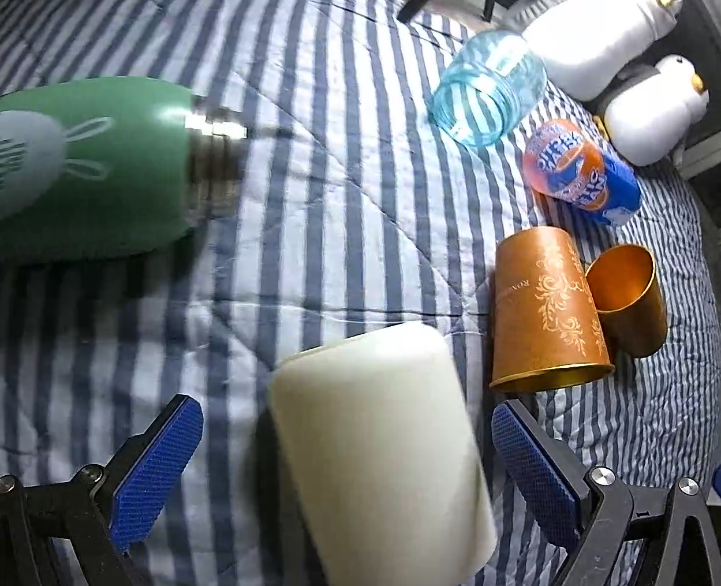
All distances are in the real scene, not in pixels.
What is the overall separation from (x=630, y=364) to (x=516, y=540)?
0.703 feet

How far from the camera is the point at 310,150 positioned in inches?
7.50

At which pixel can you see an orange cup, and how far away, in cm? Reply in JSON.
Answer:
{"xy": [544, 317], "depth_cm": 16.3}

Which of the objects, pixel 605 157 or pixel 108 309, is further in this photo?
pixel 605 157

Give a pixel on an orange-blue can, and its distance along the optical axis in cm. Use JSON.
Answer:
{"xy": [581, 172], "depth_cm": 21.7}

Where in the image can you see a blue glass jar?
(489, 89)

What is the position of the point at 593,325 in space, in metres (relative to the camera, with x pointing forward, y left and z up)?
(0.157, -0.121, -0.017)

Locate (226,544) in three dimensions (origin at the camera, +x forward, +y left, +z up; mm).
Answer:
(123, 59, -114)

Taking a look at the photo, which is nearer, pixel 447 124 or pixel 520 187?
pixel 447 124

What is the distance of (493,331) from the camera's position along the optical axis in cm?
21.2

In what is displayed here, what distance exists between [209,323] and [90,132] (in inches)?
3.75

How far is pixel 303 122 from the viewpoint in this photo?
193 mm

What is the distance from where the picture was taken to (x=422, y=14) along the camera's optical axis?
0.287 metres

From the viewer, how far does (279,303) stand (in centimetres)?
16.3

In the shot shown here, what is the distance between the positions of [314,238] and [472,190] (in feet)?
0.403

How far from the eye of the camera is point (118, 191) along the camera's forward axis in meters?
0.094

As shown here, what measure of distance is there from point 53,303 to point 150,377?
0.060 metres

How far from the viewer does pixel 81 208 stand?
3.53 inches

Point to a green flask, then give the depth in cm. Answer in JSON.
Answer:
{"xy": [76, 167], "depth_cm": 8.2}

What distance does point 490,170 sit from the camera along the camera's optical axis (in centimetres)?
24.7

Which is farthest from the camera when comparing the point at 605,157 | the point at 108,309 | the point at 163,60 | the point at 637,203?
the point at 637,203

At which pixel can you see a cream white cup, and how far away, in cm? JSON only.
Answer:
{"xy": [382, 467], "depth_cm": 10.3}
